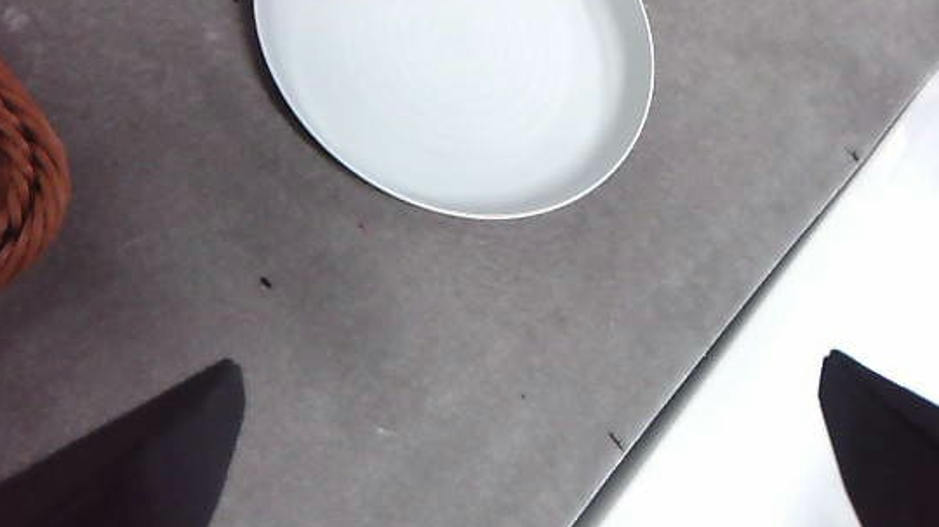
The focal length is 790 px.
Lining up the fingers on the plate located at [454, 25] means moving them 3.9 centimetres left and 1.3 centimetres up.
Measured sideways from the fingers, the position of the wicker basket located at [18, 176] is 14.8 centimetres left.
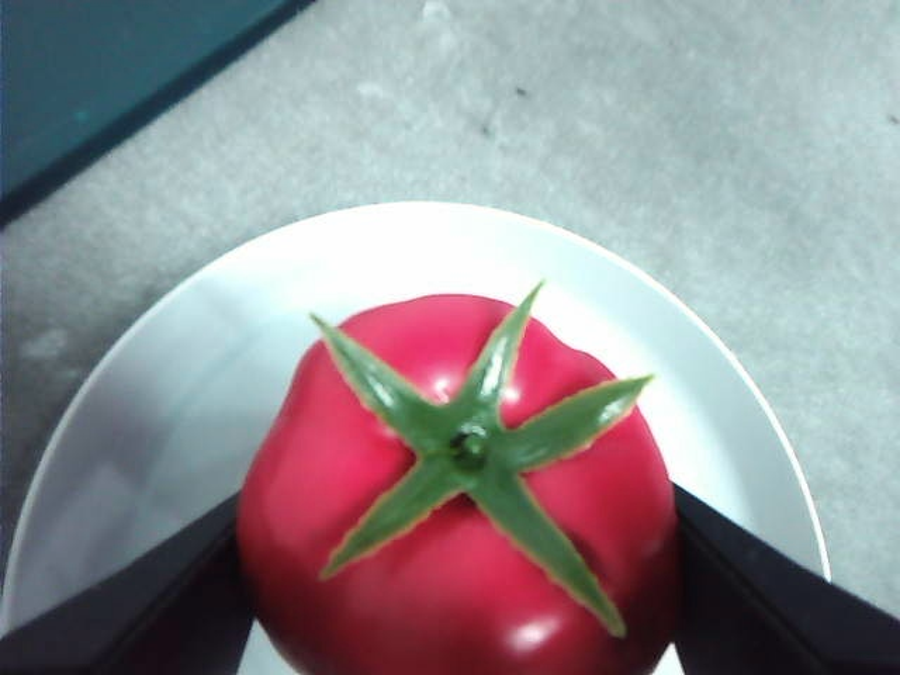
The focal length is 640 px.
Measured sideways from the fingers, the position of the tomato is 0.3 centimetres left.
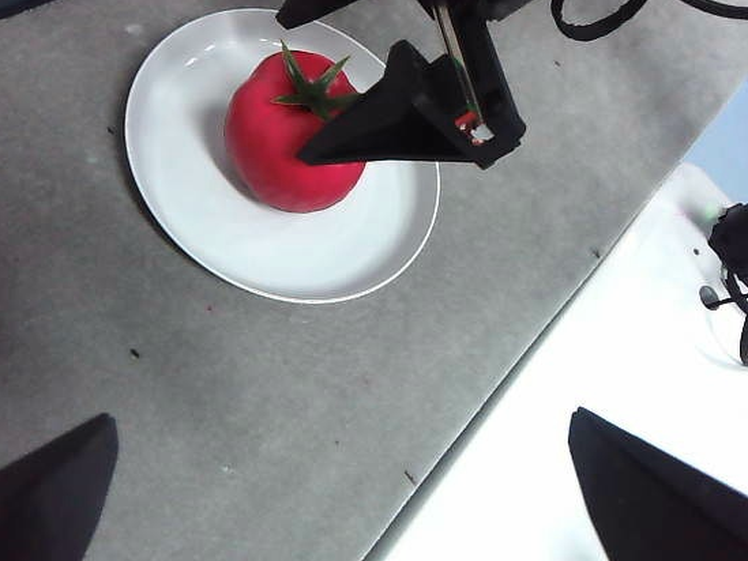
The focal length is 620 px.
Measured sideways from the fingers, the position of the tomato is 2.5 centimetres left.
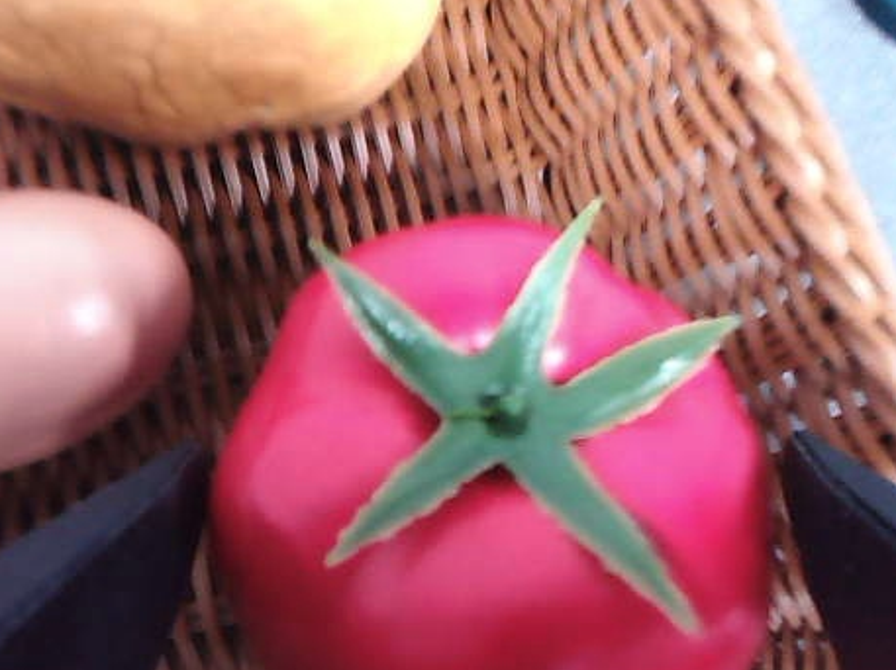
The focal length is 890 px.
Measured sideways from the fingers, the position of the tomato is 0.3 centimetres left.
